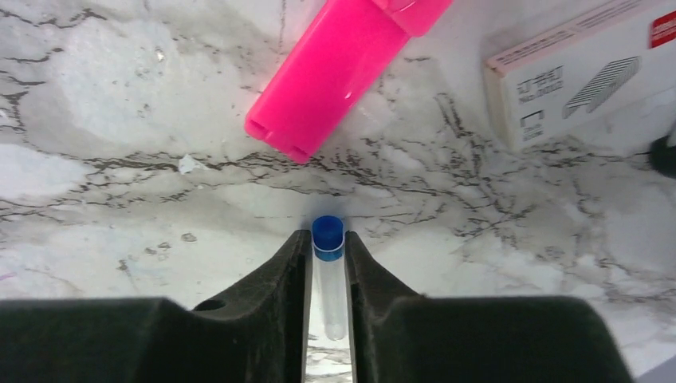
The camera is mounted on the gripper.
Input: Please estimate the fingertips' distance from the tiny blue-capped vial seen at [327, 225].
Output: Roughly 0.006 m.
